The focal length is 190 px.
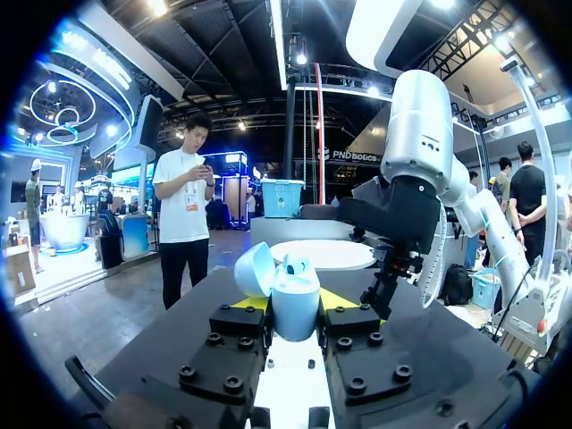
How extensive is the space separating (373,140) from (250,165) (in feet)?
12.050

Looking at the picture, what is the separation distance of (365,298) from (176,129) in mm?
7140

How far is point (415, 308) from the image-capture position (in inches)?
13.73

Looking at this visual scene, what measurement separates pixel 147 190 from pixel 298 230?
5234 mm

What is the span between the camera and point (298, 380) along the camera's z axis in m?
0.183

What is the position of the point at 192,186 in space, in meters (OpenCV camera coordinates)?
(-0.628, -0.200, 1.027)

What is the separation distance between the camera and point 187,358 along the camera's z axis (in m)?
0.196

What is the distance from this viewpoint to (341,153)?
4.971 metres

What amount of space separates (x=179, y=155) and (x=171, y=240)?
21.09 inches

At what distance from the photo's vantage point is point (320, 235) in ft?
4.747

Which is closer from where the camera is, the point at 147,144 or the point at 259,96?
the point at 147,144

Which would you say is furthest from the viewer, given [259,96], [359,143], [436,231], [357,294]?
[359,143]

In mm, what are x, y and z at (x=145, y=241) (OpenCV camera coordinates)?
(-2631, 404, 2533)

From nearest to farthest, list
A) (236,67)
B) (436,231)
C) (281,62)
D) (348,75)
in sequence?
(436,231), (281,62), (348,75), (236,67)

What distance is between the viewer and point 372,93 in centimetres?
271.5

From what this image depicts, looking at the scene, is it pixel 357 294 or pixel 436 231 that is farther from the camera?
pixel 436 231

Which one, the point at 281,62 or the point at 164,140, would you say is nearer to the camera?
the point at 281,62

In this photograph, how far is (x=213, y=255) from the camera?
3.008 meters

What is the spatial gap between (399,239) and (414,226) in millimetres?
21

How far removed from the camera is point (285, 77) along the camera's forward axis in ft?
8.418

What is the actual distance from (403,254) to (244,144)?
609.5 cm

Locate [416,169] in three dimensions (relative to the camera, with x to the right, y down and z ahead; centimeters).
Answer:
(12.9, -5.3, 16.6)

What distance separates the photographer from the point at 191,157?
1.045 m
